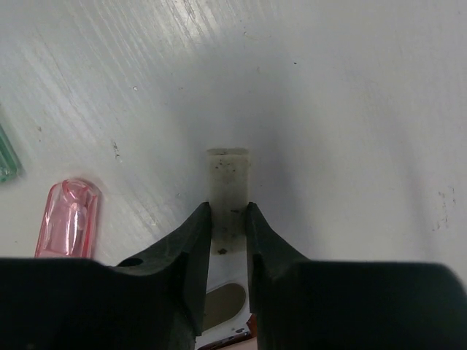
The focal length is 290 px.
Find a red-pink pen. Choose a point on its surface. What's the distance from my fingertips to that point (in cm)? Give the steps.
Where the fingertips would meet: at (228, 209), depth ~ 14.9 cm
Red-pink pen: at (67, 235), depth ~ 13.9 cm
Ahead = object depth - fingertip depth = 13.9 - 14.9 = -1.0 cm
Right of the fingertips ~ -7.8 cm
Down from the fingertips ~ 1.1 cm
Distance = sqrt(ahead**2 + right**2 + down**2) = sqrt((-1.0)**2 + (-7.8)**2 + 1.1**2) = 7.9 cm
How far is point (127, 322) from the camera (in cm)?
4.4
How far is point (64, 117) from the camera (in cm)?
12.7
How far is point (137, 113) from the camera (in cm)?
13.0
